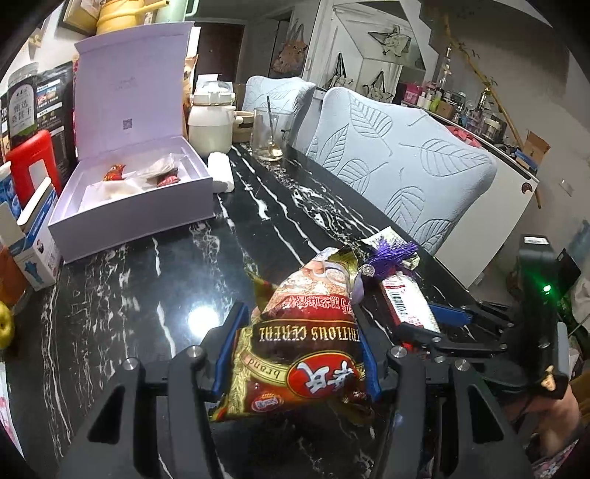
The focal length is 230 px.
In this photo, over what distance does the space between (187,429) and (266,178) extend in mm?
393

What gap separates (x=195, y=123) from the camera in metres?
0.359

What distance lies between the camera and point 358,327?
3.56 inches

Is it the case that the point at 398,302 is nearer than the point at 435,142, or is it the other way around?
the point at 398,302

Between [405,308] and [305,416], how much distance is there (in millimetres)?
144

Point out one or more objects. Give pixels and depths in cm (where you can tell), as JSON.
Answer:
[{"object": "open lilac box", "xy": [136, 217], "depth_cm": 21.2}, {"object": "black marble table", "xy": [122, 287], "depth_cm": 17.6}, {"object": "white jar", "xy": [212, 125], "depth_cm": 36.7}, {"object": "glass", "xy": [267, 135]}, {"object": "white roll", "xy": [221, 173], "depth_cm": 33.6}]

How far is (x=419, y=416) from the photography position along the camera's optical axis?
0.140 feet

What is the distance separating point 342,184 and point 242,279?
0.309 meters

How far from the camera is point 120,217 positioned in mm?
198

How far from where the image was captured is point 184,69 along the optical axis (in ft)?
0.956

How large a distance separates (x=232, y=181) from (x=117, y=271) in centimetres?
21.3

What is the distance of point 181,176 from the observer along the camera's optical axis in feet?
1.100

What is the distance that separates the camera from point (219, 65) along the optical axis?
2.610m

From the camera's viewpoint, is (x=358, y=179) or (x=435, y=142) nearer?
(x=435, y=142)

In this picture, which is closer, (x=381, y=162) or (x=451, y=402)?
(x=451, y=402)

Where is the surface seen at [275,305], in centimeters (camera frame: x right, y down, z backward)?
(-0.7, 2.2, -8.7)

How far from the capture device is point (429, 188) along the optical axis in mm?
356

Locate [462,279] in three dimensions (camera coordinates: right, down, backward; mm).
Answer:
(1273, 224, -1347)
